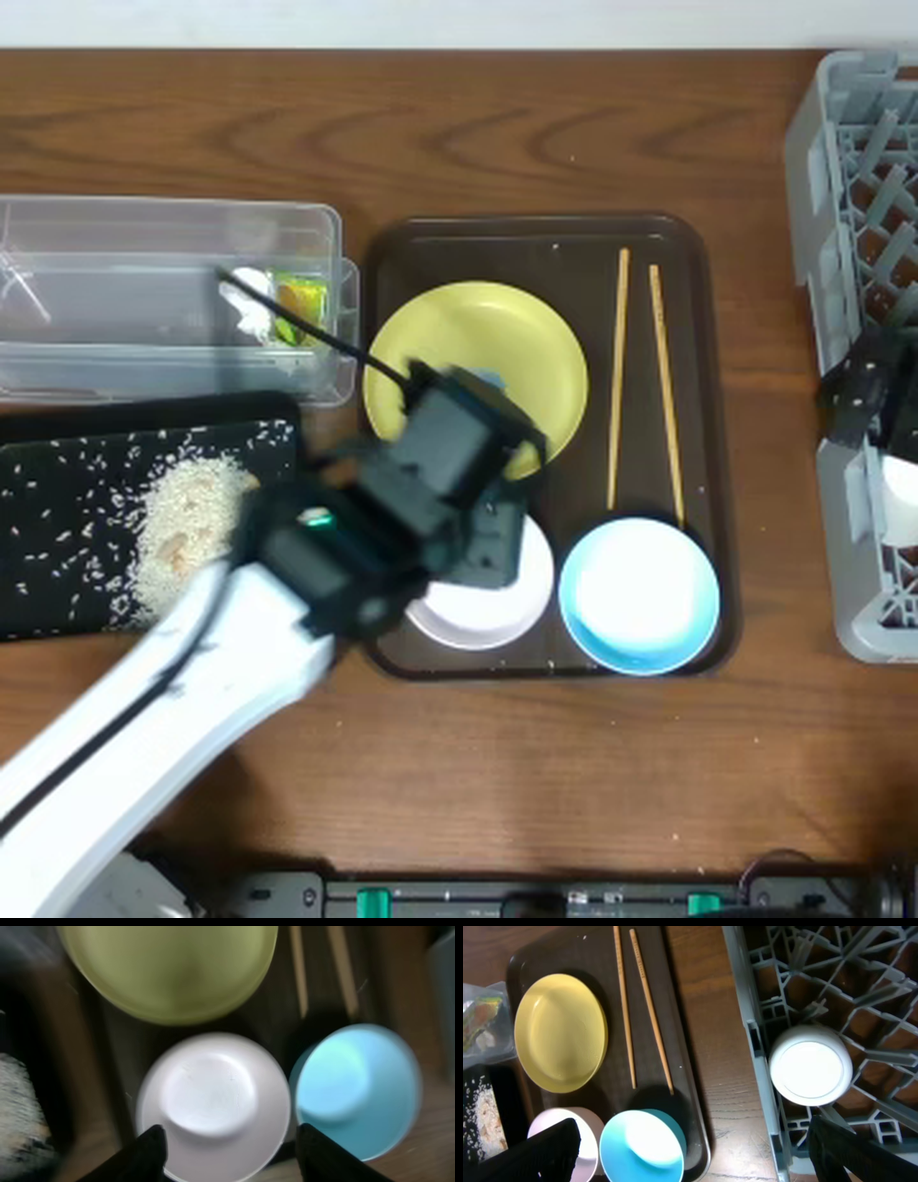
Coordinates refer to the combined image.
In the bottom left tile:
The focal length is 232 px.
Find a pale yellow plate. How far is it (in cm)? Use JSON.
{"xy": [170, 969], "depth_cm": 21.9}
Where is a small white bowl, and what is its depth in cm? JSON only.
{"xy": [212, 1100], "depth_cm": 22.1}
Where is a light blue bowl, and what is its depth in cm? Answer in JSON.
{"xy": [355, 1086], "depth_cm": 25.1}
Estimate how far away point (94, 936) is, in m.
0.204
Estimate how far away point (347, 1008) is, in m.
0.250
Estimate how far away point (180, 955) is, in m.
0.220
